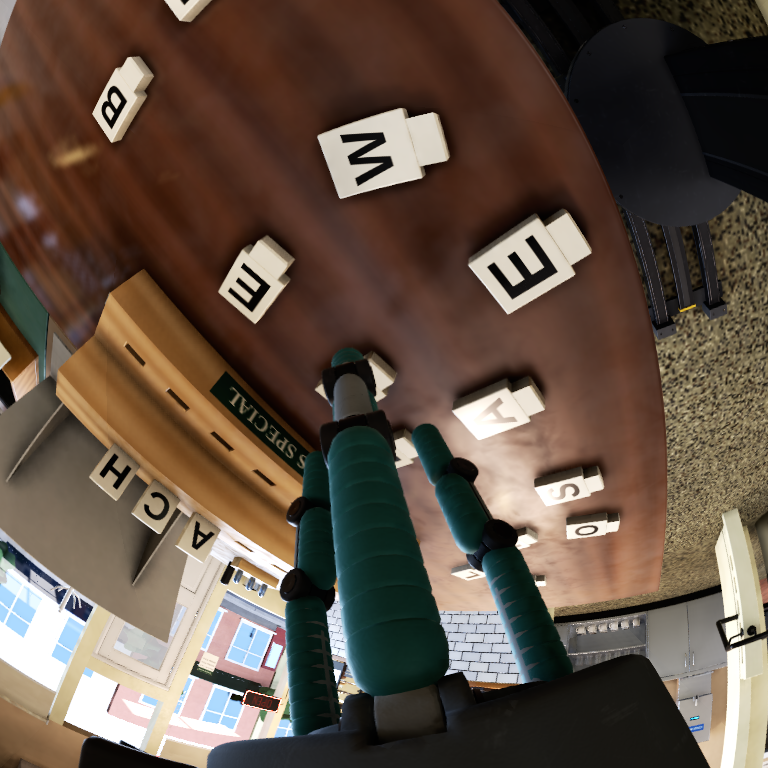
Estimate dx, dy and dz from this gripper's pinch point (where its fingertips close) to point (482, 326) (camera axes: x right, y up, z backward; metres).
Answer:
(0.067, 0.060, -0.027)

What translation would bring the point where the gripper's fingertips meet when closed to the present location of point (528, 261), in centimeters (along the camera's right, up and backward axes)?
(8.0, 8.6, 1.6)

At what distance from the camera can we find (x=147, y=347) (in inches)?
9.31

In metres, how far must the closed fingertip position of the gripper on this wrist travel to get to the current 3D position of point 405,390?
0.08

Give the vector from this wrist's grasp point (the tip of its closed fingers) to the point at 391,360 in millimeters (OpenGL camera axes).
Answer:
(13, 41, -63)

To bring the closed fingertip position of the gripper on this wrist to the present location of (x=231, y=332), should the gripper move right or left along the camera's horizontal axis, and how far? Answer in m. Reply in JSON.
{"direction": "left", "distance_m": 0.111}

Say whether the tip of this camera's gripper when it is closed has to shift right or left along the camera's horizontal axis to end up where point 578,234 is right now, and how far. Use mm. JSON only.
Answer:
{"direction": "right", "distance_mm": 101}

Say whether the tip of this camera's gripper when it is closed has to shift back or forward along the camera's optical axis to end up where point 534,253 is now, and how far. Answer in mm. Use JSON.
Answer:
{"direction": "back", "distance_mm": 20}

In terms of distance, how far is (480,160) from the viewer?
140mm

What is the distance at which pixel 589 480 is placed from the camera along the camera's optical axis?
253 millimetres

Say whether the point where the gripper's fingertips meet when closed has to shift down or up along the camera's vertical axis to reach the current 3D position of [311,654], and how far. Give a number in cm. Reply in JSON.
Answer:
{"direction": "down", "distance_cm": 6.2}

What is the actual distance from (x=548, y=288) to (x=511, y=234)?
0.04 m

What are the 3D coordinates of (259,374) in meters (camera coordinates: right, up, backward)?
(-0.104, 0.008, -0.282)

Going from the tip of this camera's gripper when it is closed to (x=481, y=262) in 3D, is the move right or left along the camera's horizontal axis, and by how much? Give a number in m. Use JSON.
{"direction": "right", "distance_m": 0.057}

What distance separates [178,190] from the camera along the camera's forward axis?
7.20 inches

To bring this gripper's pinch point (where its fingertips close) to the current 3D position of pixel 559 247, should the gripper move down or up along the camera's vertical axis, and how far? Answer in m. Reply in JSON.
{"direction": "up", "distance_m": 0.092}

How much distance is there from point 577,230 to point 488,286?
0.181 ft

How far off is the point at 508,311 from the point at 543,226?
5.1 centimetres

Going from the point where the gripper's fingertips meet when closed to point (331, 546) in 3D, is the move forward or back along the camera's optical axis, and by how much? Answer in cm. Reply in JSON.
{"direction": "back", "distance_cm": 4.1}

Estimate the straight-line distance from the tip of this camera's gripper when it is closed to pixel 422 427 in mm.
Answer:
32
